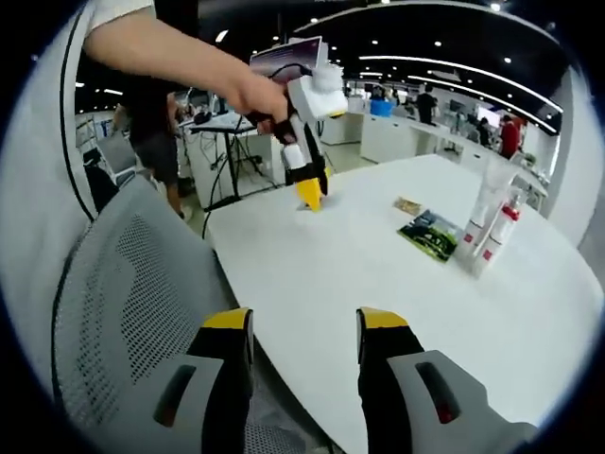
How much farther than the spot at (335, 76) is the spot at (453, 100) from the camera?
322.4 cm

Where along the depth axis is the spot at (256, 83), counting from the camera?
19.3 cm

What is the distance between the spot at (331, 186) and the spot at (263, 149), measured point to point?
167.0 cm

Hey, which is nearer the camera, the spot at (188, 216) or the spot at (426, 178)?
the spot at (426, 178)

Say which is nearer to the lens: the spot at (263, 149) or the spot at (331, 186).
the spot at (331, 186)

